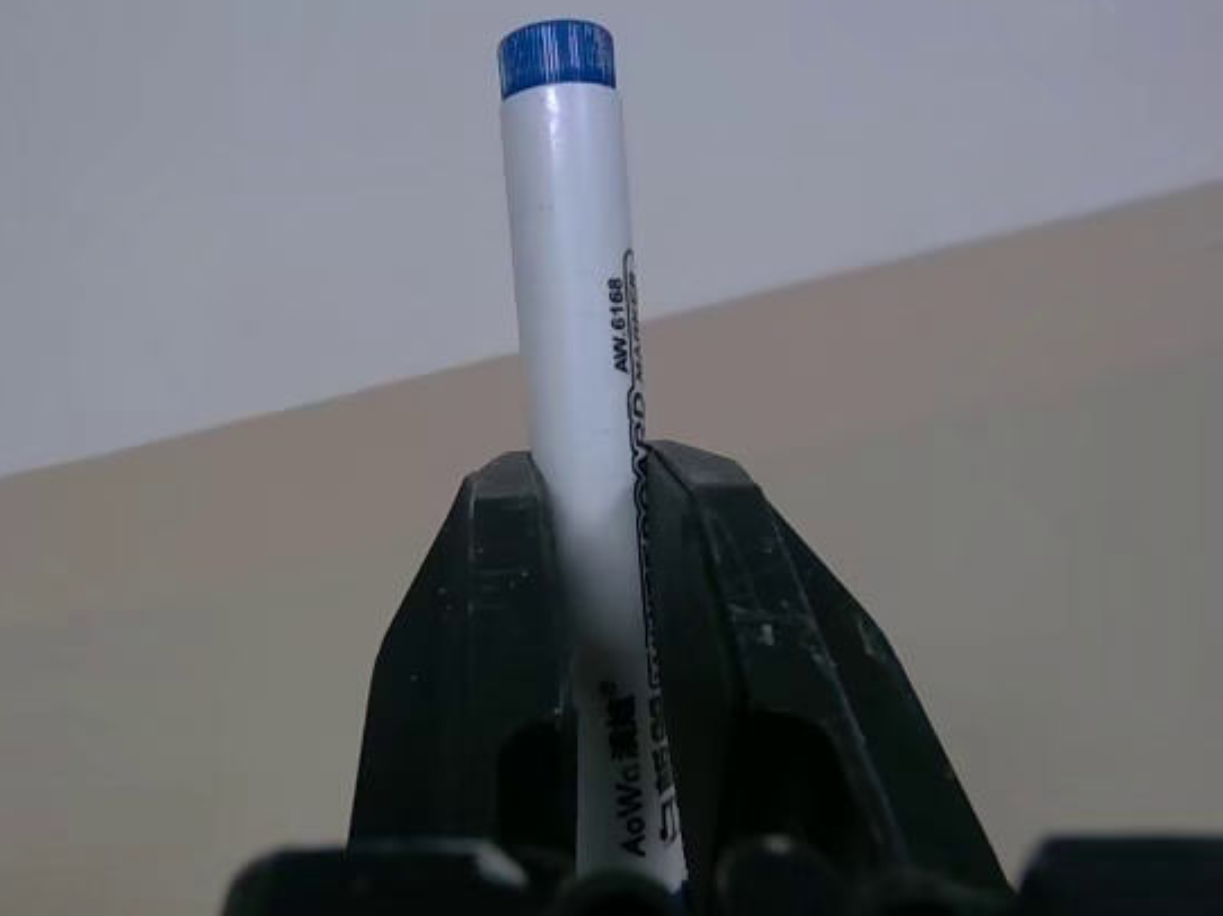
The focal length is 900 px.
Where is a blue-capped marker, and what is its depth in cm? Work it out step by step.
Pixel: (576, 330)
Edge pixels: (532, 461), (647, 451)
Apparent span = sqrt((647 - 532)^2 + (461 - 451)^2) = 115 px
Real span: about 1.2 cm
Distance from the camera = focal length * real span / apparent span = 900 * 1.2 / 115 = 9.4 cm
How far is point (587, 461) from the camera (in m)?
0.091
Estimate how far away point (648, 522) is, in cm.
9.0
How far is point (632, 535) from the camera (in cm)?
9.1
